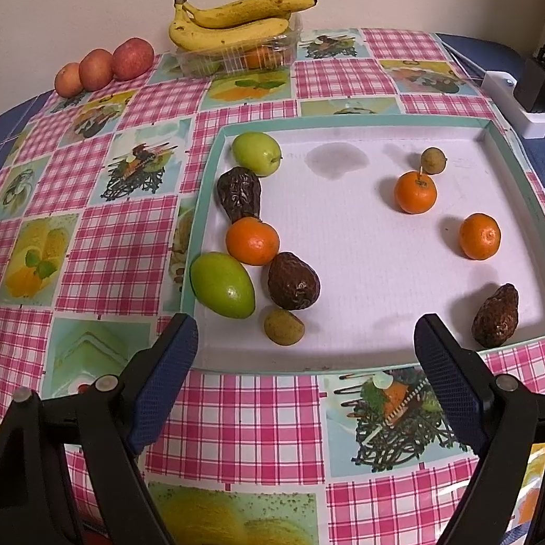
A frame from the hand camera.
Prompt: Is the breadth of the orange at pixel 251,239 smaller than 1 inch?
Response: Nope.

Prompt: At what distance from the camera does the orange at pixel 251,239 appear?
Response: About 8.8 inches.

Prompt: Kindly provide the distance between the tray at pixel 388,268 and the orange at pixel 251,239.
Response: About 4.1 inches.

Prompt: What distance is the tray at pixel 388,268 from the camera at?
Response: About 9.4 inches.

